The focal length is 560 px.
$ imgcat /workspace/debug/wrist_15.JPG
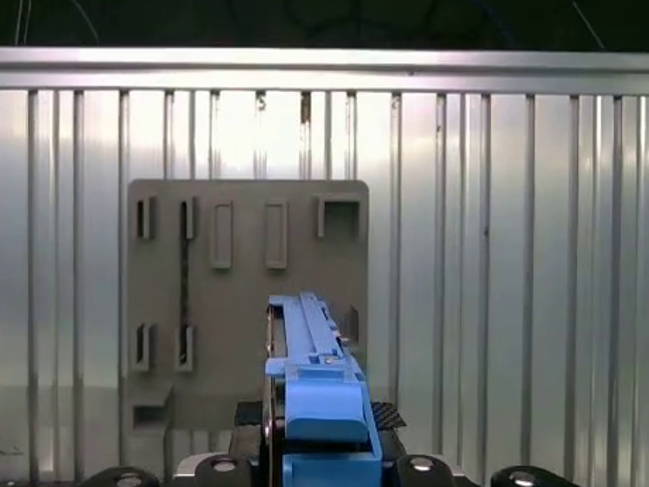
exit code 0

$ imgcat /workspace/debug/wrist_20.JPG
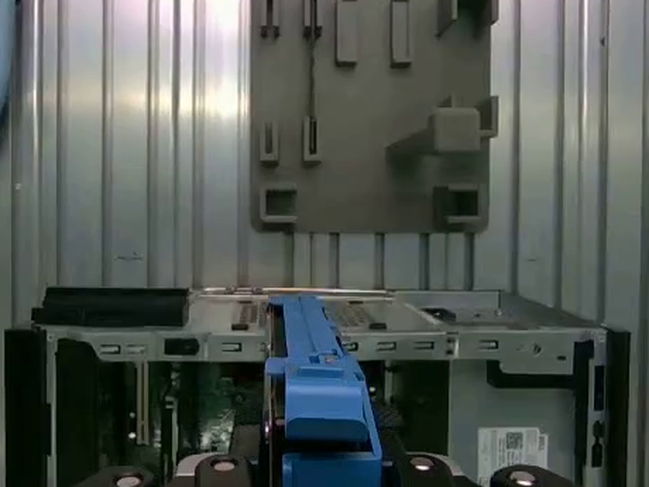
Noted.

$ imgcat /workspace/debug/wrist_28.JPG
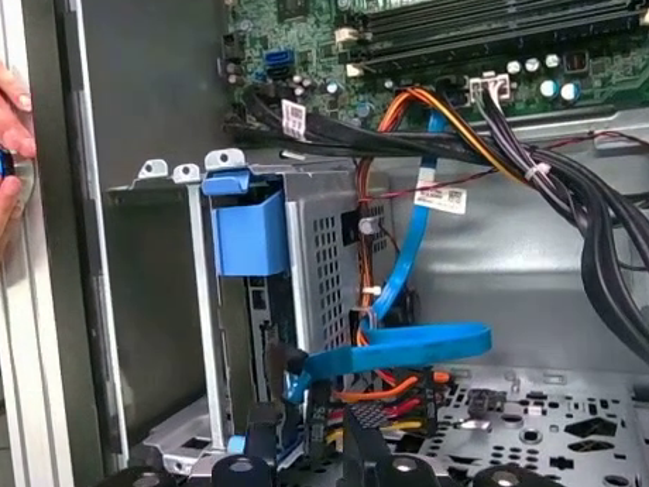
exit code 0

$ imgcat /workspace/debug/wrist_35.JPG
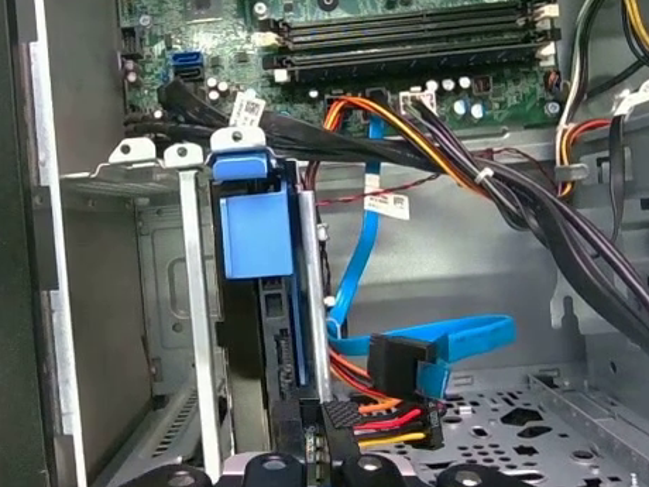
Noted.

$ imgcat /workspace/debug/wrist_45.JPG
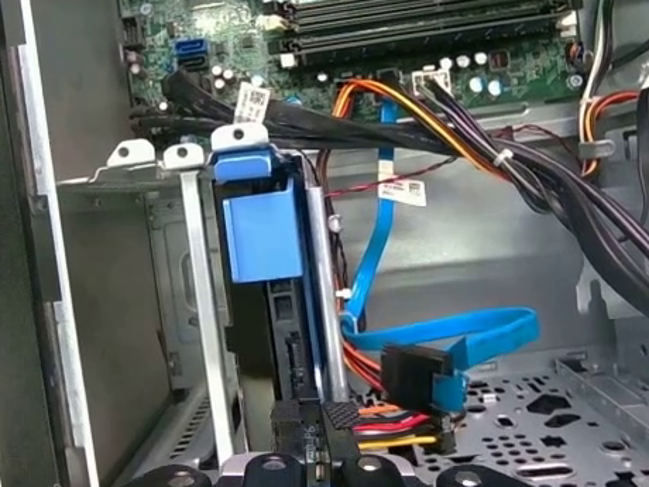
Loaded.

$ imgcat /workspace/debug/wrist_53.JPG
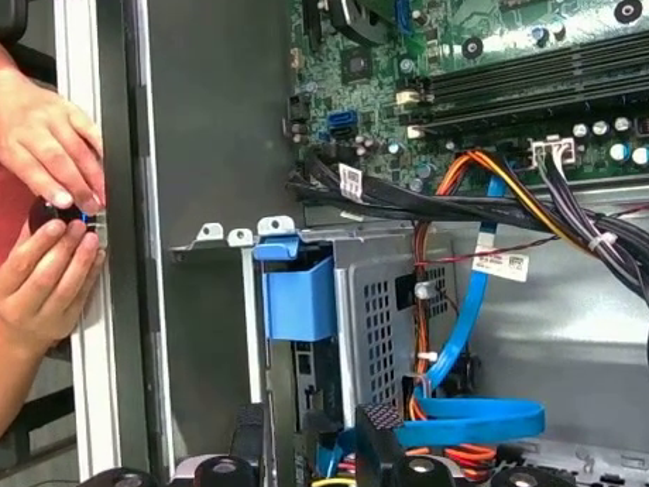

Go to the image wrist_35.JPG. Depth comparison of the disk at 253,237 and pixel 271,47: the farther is pixel 271,47.
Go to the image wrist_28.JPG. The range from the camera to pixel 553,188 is 24cm.
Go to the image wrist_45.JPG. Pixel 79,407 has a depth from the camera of 16cm.
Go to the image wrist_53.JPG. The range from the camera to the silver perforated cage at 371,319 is 24cm.
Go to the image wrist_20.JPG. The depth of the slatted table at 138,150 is 47cm.
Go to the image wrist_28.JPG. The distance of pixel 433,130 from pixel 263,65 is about 13cm.
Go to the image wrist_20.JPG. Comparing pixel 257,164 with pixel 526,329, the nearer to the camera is pixel 526,329.
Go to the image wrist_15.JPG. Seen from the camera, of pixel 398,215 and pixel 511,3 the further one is pixel 511,3.
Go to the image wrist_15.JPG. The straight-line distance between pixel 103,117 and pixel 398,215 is 27cm.
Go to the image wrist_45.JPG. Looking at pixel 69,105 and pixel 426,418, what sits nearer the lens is pixel 426,418.
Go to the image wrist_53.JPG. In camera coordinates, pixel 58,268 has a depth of 46cm.
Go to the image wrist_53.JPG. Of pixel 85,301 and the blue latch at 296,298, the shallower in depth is the blue latch at 296,298.
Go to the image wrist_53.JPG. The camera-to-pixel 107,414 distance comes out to 52cm.
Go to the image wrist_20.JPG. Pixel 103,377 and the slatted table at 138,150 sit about 20cm from each other.
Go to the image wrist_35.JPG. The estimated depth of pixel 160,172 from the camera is 19cm.
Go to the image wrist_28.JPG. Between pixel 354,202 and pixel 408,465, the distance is 17cm.
